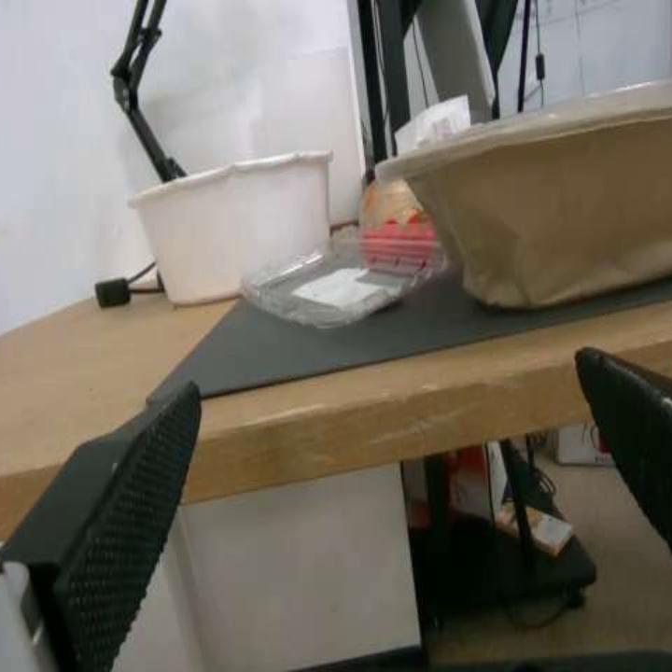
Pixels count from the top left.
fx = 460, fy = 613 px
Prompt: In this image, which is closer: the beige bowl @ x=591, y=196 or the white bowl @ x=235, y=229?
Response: The beige bowl

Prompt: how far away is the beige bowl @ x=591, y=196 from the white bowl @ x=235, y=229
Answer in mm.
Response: Approx. 325 mm

